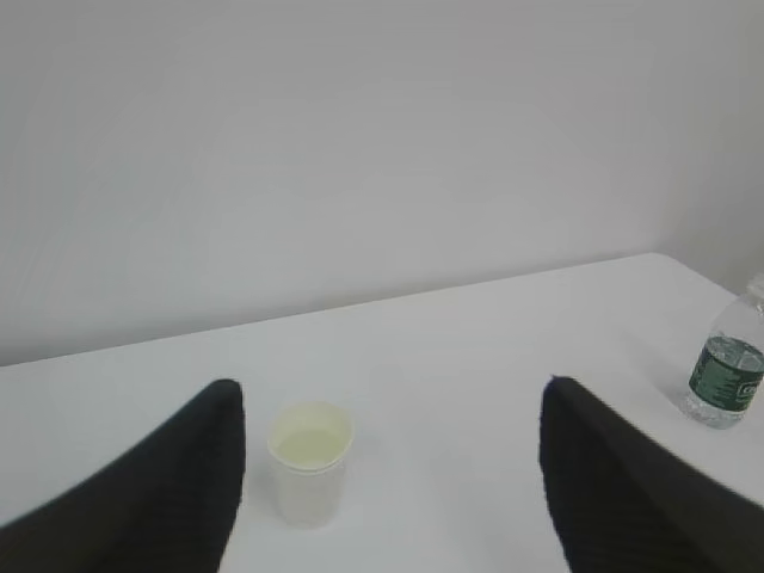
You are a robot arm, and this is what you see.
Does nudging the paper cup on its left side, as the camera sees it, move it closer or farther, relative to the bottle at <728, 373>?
Closer

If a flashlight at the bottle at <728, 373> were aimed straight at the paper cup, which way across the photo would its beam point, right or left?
Left

